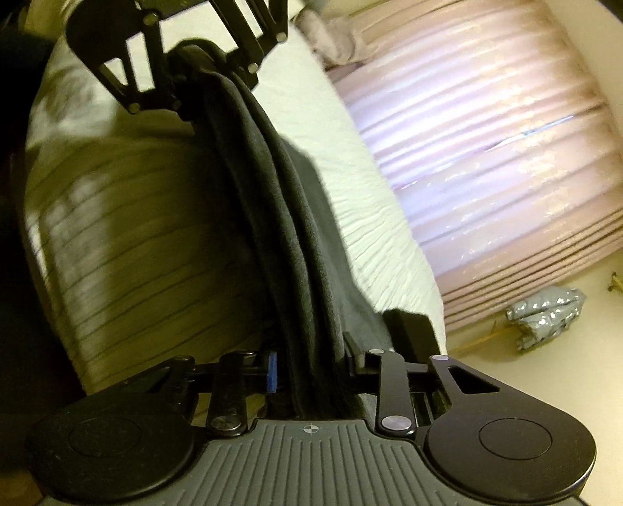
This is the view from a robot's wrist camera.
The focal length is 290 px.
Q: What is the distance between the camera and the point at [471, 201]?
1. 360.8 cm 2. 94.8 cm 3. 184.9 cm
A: 3. 184.9 cm
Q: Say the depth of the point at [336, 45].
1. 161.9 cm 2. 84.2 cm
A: 1. 161.9 cm
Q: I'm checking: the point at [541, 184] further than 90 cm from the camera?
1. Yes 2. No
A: 1. Yes
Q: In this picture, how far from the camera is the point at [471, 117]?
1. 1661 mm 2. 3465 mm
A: 1. 1661 mm
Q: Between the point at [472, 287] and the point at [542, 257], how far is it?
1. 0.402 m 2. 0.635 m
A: 2. 0.635 m
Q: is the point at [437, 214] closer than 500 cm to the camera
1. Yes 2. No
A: 1. Yes
